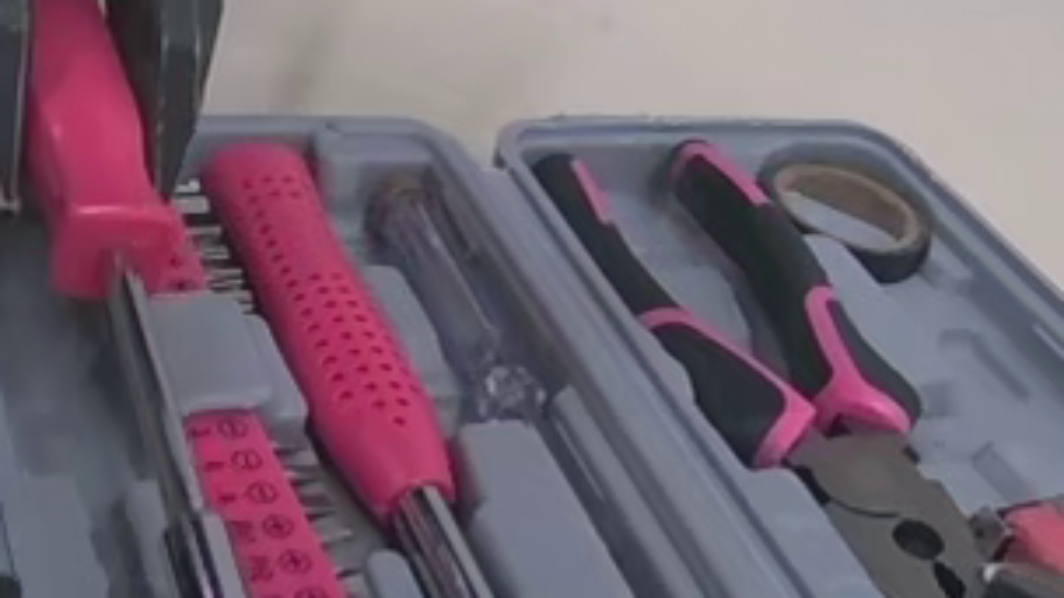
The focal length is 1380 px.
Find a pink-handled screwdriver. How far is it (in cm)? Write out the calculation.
Pixel: (379, 428)
Opposite edges: (347, 481), (441, 434)
Size in pixels = sqrt((441 - 347)^2 + (481 - 434)^2) = 105 px
Real size ≈ 1.8 cm
Distance = focal length * real size / size in pixels = 1380 * 1.8 / 105 = 23.7 cm
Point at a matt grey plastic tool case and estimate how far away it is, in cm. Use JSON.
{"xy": [680, 585], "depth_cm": 21.7}
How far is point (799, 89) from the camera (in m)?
0.398
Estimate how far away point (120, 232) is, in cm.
23.4
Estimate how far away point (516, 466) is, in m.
0.232
